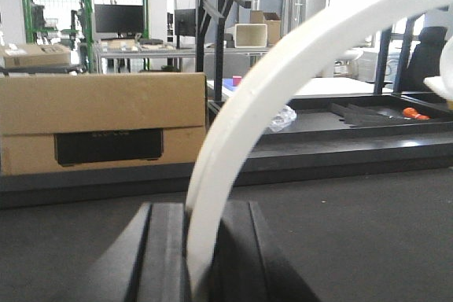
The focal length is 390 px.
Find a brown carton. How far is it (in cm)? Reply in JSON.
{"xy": [100, 123], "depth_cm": 90.0}
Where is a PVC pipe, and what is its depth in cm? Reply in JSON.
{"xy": [213, 182], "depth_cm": 8.6}
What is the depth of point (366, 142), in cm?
134.3
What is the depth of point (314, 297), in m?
0.073
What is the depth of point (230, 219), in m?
0.098
